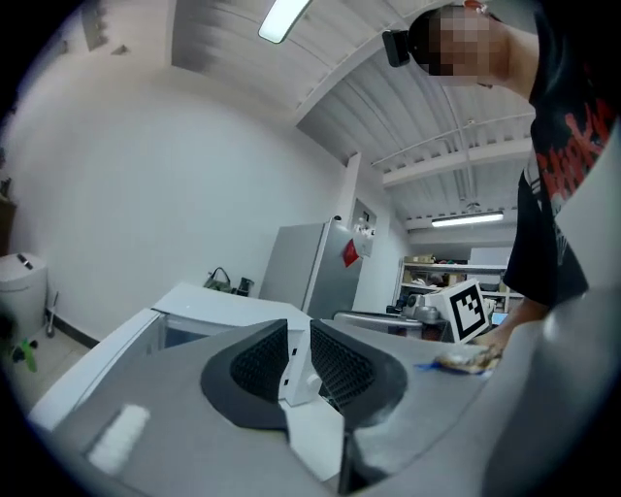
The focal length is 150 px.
Determine whether the spot at pixel (196, 186) is located at a distance greater than 200 cm from the camera. Reply YES or NO. -> NO
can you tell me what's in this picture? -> it's a fisheye view past a gripper's black fingers into a white-walled room with a grey fridge-like cabinet, shelves at the back, and a person in a dark t-shirt on the right whose face is blurred out.
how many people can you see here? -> there's just one person in view.
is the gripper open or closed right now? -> it's open, at least partly
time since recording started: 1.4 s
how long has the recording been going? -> it's been going for 1.4 s.
Give me the range from the camera to the point near (224, 306). Round it. Reply in plain English. -> Approximately 35 cm.
How distant is the point near (224, 306) from the spot at pixel (408, 231)? Round it. Reply in plain English. -> The distance is about 385 cm.
